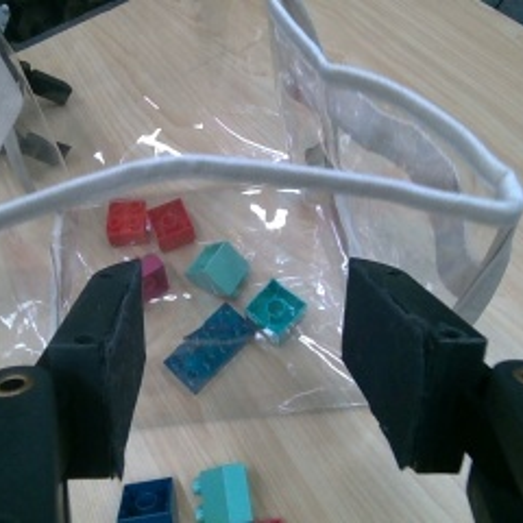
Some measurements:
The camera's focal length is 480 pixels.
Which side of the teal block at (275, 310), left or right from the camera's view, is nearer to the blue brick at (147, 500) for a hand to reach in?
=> left
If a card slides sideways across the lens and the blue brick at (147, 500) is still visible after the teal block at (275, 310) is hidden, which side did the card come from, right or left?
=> right
